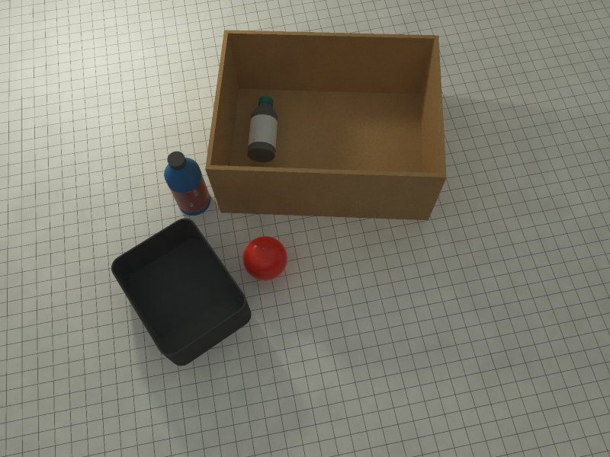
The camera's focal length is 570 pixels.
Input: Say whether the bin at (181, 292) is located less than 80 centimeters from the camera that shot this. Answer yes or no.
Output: no
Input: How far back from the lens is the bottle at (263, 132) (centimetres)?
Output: 111.8
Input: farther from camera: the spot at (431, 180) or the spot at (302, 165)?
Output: spot at (302, 165)
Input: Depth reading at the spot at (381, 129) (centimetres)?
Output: 118.0
